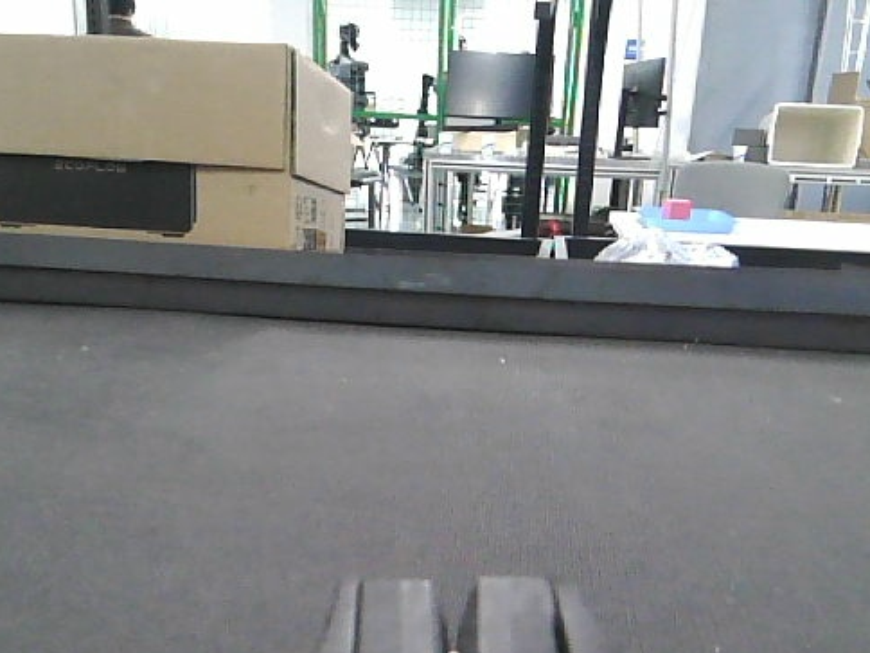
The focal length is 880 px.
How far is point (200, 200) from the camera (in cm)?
97.9
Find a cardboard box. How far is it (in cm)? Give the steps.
Location: (87, 135)
Edge pixels: (113, 236), (122, 40)
Size in pixels = √((122 − 113)² + (236 − 40)²) = 196 px
Physical size ≈ 20.7 cm
Distance from the camera = focal length × physical size / size in pixels = 880 × 20.7 / 196 = 92.9 cm
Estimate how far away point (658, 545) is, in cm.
50.2
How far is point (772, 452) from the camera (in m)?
0.644
